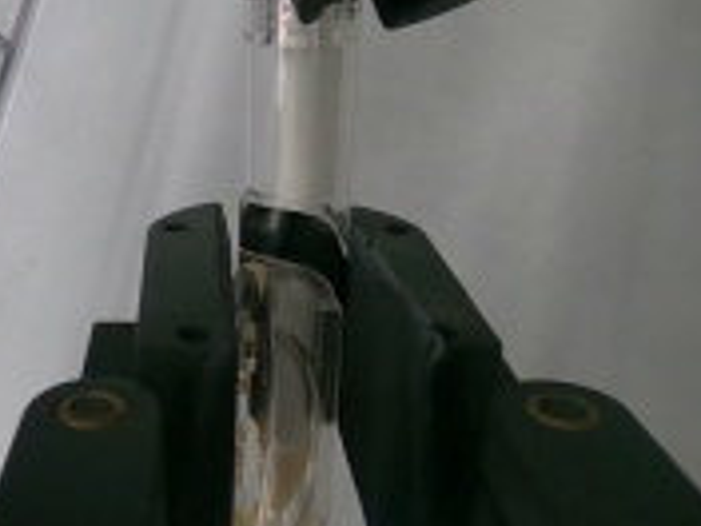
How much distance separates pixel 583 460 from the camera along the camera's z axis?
70mm

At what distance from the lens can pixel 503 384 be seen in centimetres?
8.1

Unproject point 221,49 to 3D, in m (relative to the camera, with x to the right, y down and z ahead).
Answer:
(-0.027, -0.044, 0.178)

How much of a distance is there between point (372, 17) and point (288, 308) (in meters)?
0.097

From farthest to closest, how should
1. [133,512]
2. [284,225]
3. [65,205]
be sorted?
[65,205] → [284,225] → [133,512]

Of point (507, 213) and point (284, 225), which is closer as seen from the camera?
point (284, 225)

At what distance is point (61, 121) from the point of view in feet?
0.592

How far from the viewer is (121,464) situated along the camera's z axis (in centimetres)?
6.5

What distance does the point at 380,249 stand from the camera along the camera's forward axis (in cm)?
9.5

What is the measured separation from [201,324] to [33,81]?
0.410 ft

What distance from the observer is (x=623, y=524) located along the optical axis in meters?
0.064

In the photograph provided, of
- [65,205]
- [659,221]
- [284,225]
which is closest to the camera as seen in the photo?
[284,225]

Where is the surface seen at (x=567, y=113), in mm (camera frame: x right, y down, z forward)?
(38, -27, 162)

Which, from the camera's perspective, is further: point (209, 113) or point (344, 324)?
point (209, 113)

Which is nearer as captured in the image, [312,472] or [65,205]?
[312,472]

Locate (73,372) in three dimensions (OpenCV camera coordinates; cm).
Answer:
(-5.5, 2.2, 16.7)

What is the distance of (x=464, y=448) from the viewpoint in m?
0.082

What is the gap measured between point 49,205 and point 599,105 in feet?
0.358

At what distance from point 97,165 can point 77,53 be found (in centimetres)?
2.7

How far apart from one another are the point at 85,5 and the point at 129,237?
0.184 feet

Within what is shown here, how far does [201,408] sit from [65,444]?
14mm

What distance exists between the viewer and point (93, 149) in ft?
0.583

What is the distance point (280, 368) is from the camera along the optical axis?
0.306 ft
